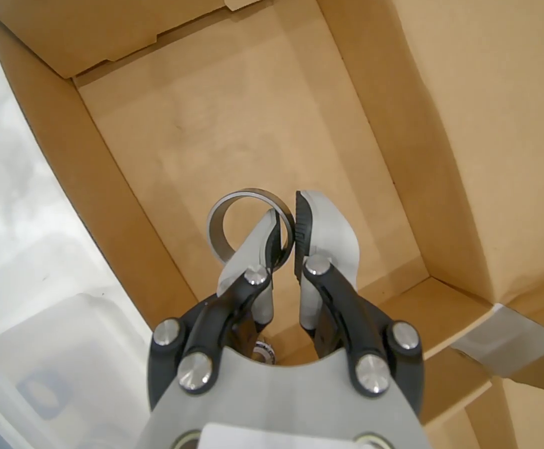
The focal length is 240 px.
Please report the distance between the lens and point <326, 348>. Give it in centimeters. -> Approximately 8.1 cm.
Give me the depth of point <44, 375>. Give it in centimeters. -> 21.7 cm, roughly.
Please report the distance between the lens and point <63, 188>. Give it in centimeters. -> That's 12.3 cm.
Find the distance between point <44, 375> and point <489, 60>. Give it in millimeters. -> Approximately 425 mm.
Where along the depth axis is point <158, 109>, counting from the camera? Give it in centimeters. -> Around 18.4 cm.
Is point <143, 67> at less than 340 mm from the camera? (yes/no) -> yes
